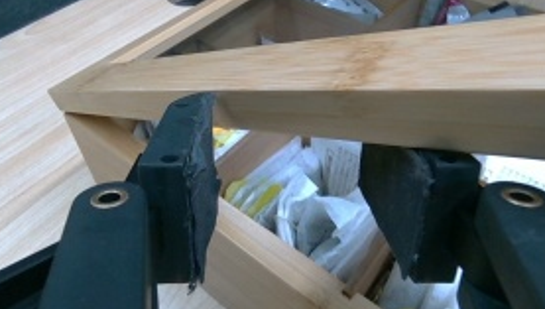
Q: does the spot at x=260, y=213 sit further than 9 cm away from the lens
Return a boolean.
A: true
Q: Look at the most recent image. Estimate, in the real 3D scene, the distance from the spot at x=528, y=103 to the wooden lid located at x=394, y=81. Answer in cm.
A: about 2.3 cm
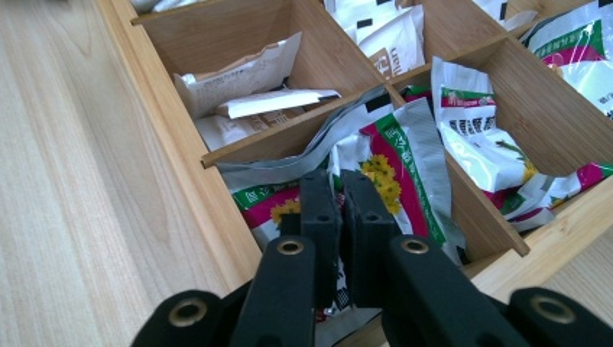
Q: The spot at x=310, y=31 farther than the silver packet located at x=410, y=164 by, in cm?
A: about 3.4 cm
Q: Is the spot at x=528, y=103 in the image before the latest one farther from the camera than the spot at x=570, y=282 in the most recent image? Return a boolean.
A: false
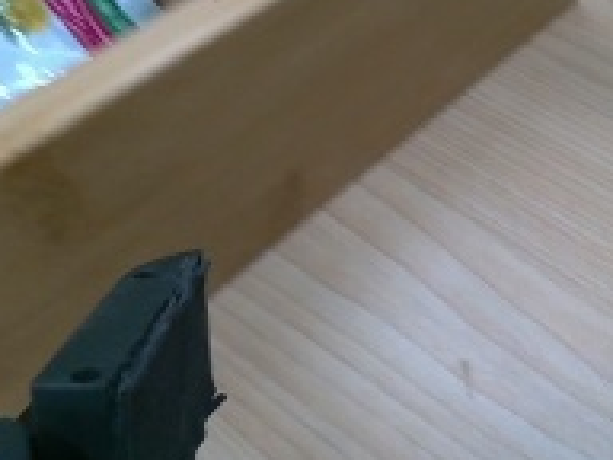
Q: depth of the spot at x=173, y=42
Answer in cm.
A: about 13.1 cm
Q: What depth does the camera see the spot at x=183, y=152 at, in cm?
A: about 14.5 cm
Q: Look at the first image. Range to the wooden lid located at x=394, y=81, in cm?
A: about 8.0 cm
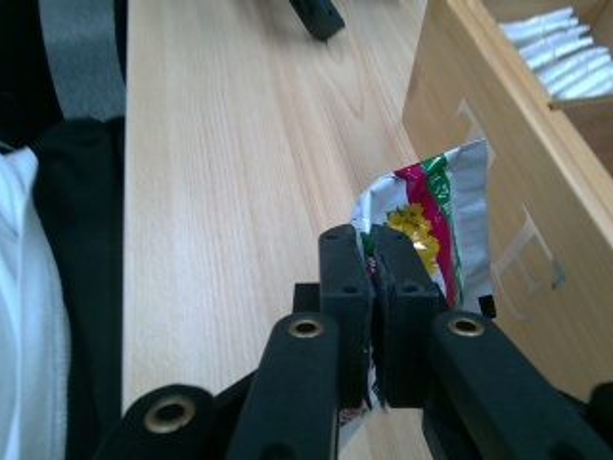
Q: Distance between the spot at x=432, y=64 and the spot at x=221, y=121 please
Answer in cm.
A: about 11.3 cm
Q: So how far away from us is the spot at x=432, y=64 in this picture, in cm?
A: about 17.9 cm
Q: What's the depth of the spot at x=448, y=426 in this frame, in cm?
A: about 6.7 cm
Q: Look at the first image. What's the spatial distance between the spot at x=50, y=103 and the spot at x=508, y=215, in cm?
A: about 32.2 cm
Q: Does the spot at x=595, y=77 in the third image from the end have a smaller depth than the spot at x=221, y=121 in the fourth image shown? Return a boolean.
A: true
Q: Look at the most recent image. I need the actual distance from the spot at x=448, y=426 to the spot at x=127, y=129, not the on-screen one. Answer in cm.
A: about 21.5 cm
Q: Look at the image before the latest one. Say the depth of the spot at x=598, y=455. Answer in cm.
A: about 15.3 cm
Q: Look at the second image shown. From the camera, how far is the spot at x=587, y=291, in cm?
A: about 16.8 cm
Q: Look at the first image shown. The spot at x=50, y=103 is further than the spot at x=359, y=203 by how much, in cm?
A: about 13.5 cm
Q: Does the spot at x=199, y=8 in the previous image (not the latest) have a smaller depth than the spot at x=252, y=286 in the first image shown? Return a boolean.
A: true
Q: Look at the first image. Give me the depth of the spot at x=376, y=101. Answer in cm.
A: about 8.1 cm
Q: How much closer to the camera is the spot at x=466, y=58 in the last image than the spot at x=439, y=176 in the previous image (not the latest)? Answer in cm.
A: 5.5 cm
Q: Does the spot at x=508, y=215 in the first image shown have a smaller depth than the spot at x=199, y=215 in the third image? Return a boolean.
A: true
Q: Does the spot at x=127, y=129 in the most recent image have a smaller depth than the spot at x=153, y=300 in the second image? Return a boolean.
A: false
